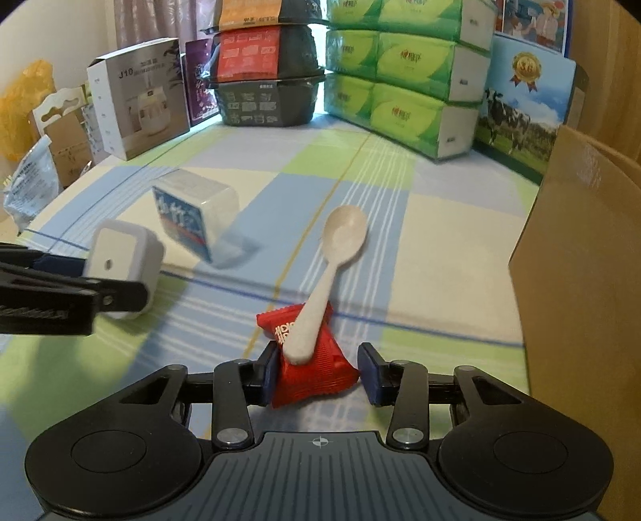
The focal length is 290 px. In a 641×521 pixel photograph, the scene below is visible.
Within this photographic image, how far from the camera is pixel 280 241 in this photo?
241 mm

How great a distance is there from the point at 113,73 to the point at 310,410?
48.8cm

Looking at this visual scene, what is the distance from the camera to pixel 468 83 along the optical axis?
289 mm

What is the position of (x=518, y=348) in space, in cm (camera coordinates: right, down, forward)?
(13.4, 4.8, 16.6)

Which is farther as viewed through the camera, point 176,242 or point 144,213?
point 144,213

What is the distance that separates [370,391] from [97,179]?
476mm

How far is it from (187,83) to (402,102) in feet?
1.20

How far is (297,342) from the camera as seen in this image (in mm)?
127

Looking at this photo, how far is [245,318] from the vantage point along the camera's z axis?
7.40 inches

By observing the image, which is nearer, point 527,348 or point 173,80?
point 527,348

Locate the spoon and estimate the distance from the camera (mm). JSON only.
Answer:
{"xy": [329, 272], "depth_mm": 198}

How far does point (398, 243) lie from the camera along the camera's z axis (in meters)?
0.24

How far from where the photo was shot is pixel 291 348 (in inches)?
4.93

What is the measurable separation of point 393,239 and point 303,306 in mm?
127

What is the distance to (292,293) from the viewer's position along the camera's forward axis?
0.664 ft

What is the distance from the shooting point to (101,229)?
181 millimetres

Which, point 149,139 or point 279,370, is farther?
point 149,139

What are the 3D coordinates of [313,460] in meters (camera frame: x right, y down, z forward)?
(-0.001, 0.036, 0.051)

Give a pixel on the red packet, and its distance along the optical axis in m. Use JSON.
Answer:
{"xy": [317, 361], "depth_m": 0.129}
